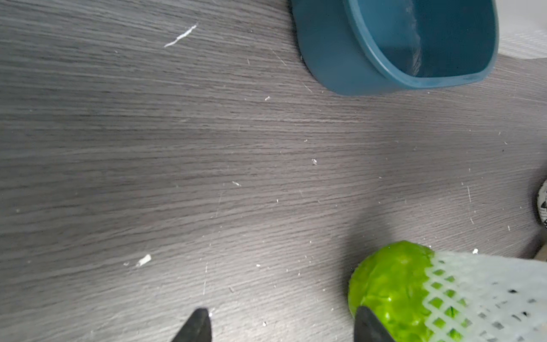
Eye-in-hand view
Q1. Find the depth of the custard apple at [387, 298]. Give it in cm. Roughly is fine.
A1. 17

Q2. Judging by depth only, is the surface at [365, 338] nearer to the viewer than the surface at [127, 11]? (yes/no)
A2. Yes.

Q3. The custard apple at [387, 298] is how far from the surface at [450, 333] in cm? Roughly is fine.
A3. 3

Q4. Guess how far the surface at [143, 234] is from the lens. Give it in cm. Roughly is fine.
A4. 15

Q5. Looking at this photo, what's the depth of the surface at [450, 333] in cm? Roughly is fine.
A5. 15

